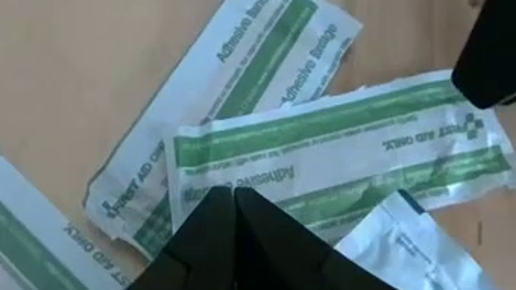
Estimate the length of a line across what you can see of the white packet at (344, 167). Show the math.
Physical span ≈ 2.9 cm
Edge pixels: (329, 97), (356, 220)
Span in the image = √((356 - 329)² + (220 - 97)²) = 126 px
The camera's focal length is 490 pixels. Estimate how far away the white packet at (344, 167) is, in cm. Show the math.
Depth = focal length · physical span / span in the image = 490 · 2.9 / 126 = 11.3 cm
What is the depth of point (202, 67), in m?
0.121
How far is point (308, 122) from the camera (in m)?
0.112
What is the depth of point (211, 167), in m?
0.108
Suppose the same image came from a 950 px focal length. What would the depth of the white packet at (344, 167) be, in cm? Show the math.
Depth = focal length · physical span / span in the image = 950 · 2.9 / 126 = 21.9 cm
